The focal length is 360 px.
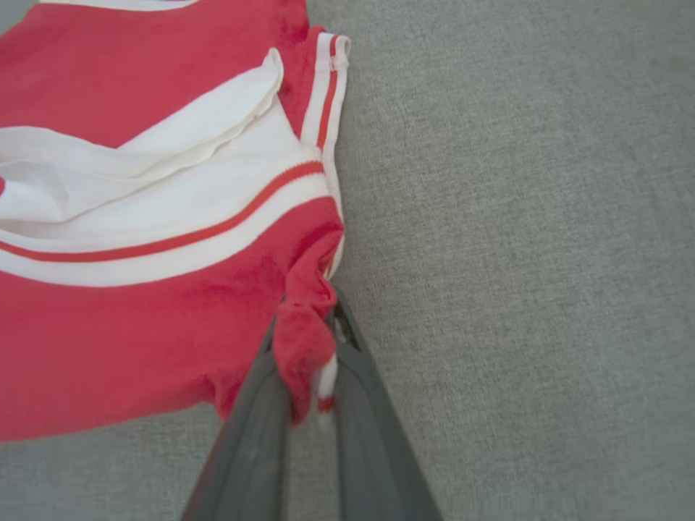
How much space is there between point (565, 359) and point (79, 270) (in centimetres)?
20.3

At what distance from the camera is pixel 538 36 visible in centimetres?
17.5

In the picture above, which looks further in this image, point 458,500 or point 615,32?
point 615,32

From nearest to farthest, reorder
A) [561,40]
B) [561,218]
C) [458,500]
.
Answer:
[458,500]
[561,218]
[561,40]

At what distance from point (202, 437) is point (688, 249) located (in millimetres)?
206

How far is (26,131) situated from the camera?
0.531 ft

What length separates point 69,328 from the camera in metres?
0.145

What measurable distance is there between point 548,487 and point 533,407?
0.093ft

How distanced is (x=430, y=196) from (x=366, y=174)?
29 mm

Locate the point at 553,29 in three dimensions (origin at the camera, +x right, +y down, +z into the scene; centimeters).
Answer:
(9.6, -10.8, 17.6)

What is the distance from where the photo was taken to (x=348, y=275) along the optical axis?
145 millimetres

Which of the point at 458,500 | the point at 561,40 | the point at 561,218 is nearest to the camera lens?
the point at 458,500

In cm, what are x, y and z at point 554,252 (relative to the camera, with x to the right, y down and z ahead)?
(8.1, -0.3, 14.4)

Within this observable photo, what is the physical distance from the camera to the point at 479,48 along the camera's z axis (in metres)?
0.174

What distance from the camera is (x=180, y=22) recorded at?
184 millimetres

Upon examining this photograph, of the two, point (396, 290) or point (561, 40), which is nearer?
point (396, 290)

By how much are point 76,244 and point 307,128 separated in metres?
0.116

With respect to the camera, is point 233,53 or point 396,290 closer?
point 396,290

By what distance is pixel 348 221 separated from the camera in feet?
0.496

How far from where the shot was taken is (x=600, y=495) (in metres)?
0.123

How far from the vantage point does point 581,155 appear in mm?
155

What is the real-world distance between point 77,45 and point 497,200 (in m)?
0.229

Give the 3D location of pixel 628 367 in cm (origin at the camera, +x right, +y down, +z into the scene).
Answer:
(10.4, 4.0, 13.2)
